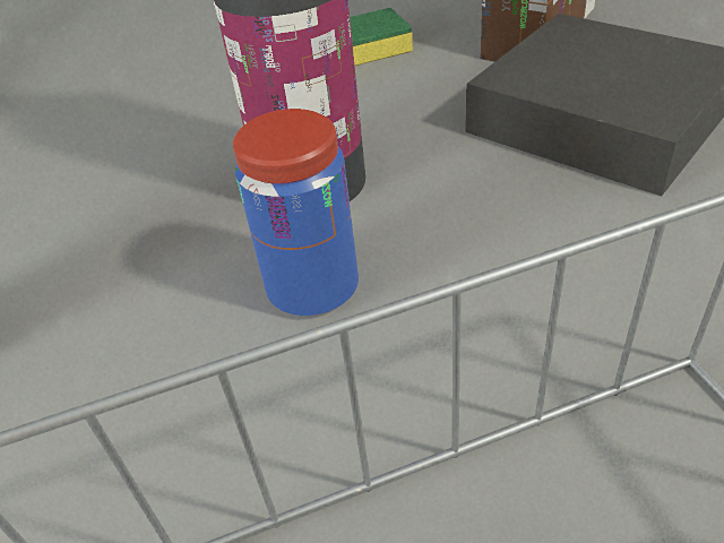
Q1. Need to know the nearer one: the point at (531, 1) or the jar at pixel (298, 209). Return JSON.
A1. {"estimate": "jar at pixel (298, 209)"}

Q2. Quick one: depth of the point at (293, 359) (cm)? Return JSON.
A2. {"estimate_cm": 41.4}

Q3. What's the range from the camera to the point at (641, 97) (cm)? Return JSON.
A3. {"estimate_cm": 51.1}

